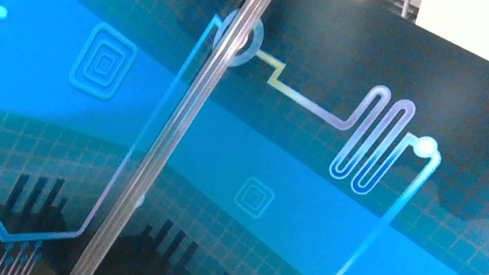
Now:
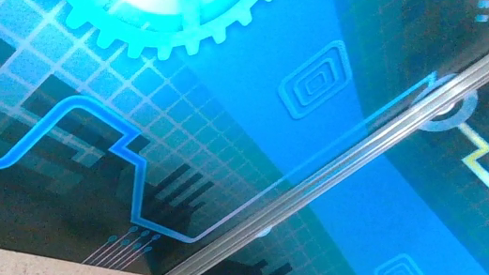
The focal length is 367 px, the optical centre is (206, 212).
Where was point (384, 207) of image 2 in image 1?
[224, 143]
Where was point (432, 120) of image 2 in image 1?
[236, 55]
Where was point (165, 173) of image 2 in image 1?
[7, 189]
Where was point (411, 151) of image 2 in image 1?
[229, 87]
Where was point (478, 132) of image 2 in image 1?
[272, 55]
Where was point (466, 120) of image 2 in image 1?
[260, 47]
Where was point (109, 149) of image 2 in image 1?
out of view
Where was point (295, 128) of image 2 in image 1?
[111, 106]
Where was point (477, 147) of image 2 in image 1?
[274, 68]
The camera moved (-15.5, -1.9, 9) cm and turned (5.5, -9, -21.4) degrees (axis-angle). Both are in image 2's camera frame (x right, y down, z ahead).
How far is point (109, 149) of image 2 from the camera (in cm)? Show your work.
In image 1: out of view, so can't triangulate
Estimated depth ≈ 50.4 cm
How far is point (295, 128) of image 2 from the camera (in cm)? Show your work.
In image 1: (111, 106)
Lens distortion: small
Without the rotation = (111, 106) rotated by (-5.5, 9, 21.4) degrees = (207, 129)
Shift in x = 207 - 295 = -88 px
Pixels from centre = 207 - 206 = 1 px
Depth = (focal length × move right - pixels from centre × move ahead) / shift = (367 × (-15.5) - 1 × 9) / (-88) = (-5688.5 - 9) / (-88) = -5697.5 / (-88) = 64.7 cm
